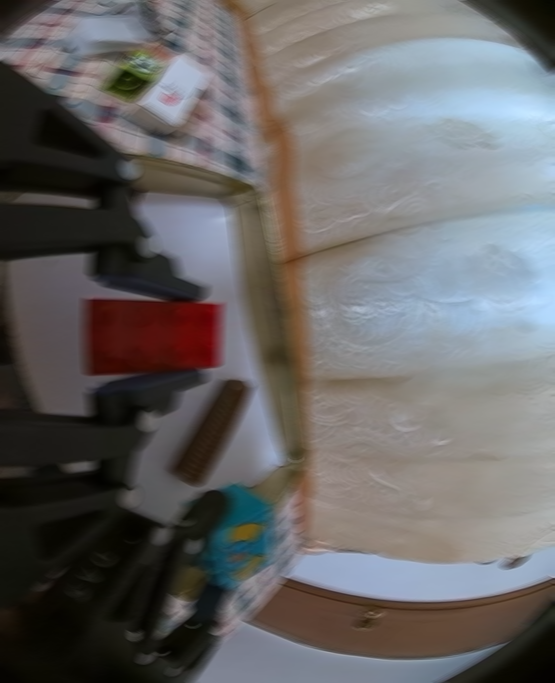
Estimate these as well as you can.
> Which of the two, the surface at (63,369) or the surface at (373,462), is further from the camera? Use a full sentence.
Depth comparison of the surface at (63,369) and the surface at (373,462): the farther is the surface at (373,462).
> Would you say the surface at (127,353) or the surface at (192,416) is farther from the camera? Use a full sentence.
Depth comparison of the surface at (127,353) and the surface at (192,416): the farther is the surface at (192,416).
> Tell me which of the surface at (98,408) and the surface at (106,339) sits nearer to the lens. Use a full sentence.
Looking at the surface at (98,408) and the surface at (106,339), what sits nearer the lens is the surface at (98,408).
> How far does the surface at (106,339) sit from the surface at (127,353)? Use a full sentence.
distance from the surface at (127,353) to the surface at (106,339) is roughly 1.0 cm
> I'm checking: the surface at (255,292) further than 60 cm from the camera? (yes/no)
no
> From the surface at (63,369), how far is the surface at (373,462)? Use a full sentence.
The distance of the surface at (63,369) from the surface at (373,462) is about 32.1 cm.
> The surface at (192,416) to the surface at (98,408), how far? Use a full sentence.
distance from the surface at (192,416) to the surface at (98,408) is roughly 13.8 cm
